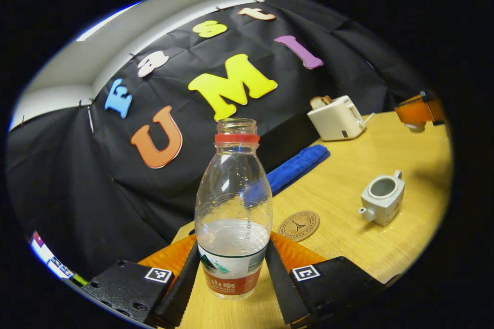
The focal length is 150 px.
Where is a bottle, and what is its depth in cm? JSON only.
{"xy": [234, 197], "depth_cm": 9.1}
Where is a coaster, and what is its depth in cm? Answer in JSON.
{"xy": [292, 231], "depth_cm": 25.6}
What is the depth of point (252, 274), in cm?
10.0
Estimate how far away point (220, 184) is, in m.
0.09
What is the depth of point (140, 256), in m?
0.48
